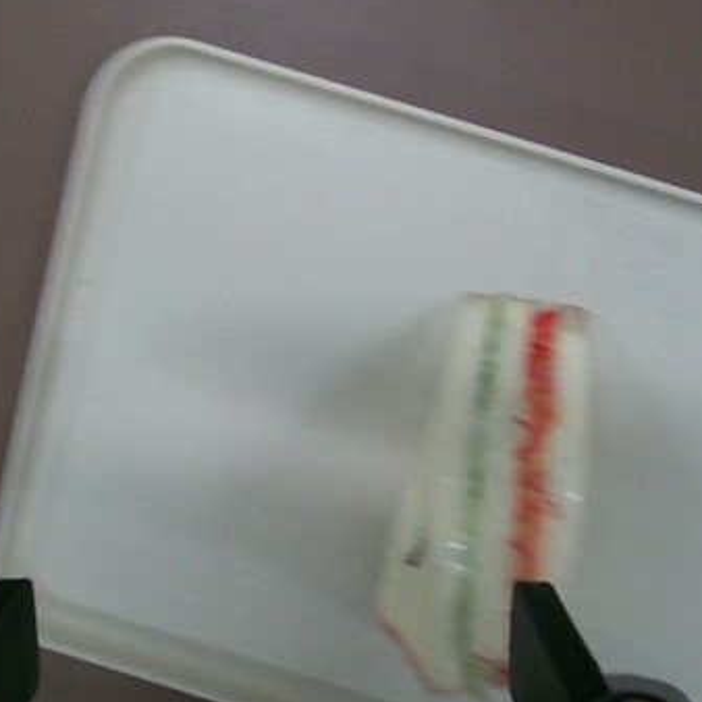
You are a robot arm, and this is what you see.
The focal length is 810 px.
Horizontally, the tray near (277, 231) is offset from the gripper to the left.
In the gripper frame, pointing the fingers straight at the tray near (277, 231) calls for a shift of 0.01 meters to the left and 0.07 meters up.
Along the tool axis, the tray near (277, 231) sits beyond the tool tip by 0.17 meters.
